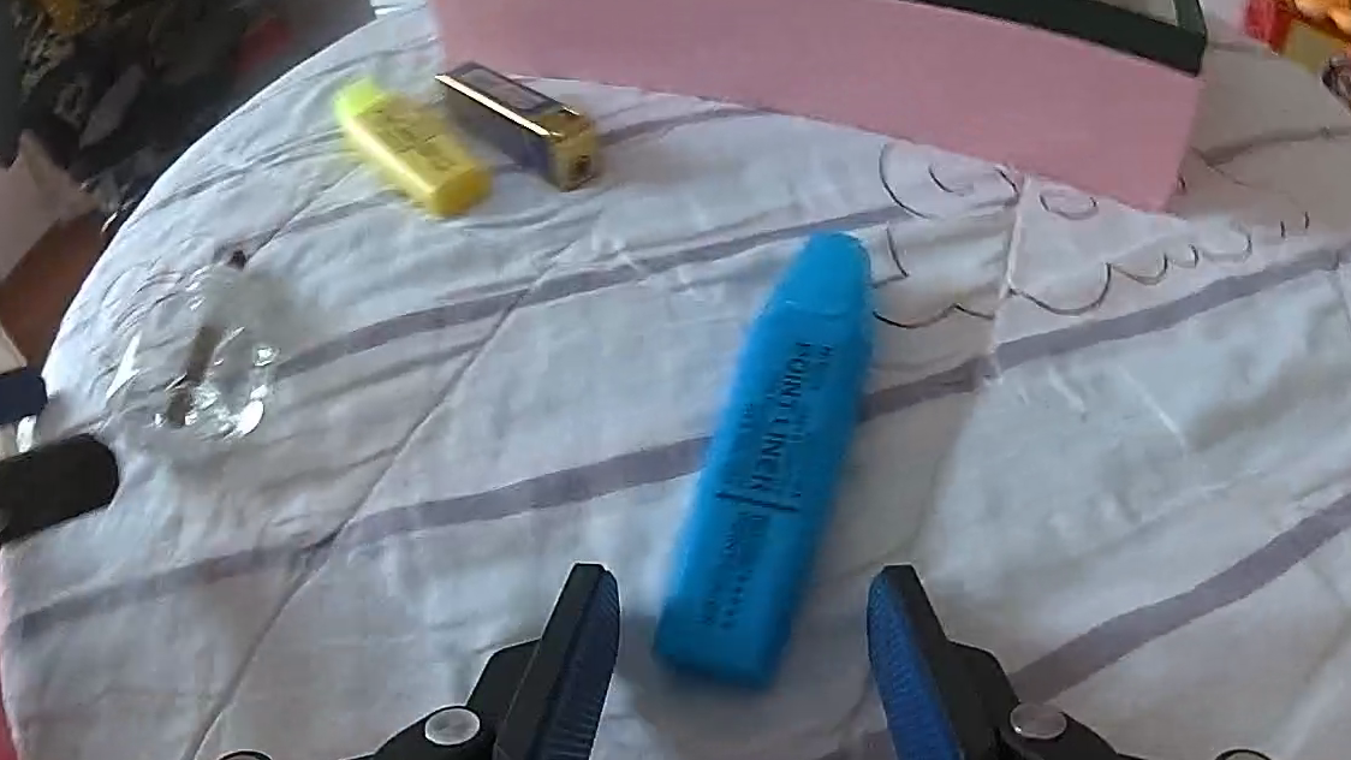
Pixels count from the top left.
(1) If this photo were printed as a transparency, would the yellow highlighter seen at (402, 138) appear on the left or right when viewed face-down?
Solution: right
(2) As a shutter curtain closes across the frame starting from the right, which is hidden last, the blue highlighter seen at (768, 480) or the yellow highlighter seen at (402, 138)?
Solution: the yellow highlighter
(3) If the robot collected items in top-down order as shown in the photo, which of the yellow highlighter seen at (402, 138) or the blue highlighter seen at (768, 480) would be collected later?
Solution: the blue highlighter
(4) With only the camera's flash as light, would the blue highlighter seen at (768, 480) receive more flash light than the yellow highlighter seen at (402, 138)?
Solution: yes
